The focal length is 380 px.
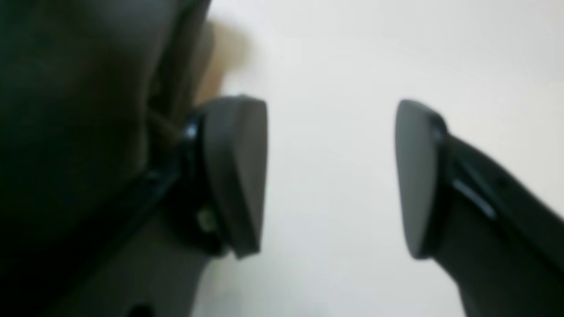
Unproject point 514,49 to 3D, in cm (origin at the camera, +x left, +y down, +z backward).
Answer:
(-16.9, -7.9, -25.4)

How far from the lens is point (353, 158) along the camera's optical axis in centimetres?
21.9

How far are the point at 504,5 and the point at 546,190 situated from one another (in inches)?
5.58

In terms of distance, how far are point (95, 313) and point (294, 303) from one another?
0.146 m

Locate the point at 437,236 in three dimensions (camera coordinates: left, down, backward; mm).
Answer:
(-38, 19, -87)

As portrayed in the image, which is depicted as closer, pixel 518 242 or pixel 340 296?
pixel 518 242

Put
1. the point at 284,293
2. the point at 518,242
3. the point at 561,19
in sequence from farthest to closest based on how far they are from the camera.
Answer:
1. the point at 561,19
2. the point at 284,293
3. the point at 518,242

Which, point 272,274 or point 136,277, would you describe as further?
point 272,274

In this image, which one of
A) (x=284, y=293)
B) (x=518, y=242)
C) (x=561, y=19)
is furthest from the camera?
(x=561, y=19)

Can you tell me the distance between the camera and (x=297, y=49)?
232 mm

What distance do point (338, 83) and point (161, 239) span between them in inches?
6.85

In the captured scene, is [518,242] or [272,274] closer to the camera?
[518,242]

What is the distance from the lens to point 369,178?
8.53 inches

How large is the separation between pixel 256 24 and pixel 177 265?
0.595ft

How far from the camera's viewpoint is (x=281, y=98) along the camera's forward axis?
222 millimetres

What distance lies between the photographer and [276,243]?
20.0 cm

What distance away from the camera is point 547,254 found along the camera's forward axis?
53 millimetres

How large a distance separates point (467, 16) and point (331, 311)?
0.220m

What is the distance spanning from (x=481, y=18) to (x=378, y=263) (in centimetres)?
19.2

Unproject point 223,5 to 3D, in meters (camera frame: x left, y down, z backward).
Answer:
(0.035, -0.092, -0.233)

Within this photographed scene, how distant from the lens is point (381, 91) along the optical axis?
0.762 feet

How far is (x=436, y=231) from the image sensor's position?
0.086m

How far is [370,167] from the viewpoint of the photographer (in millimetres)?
219
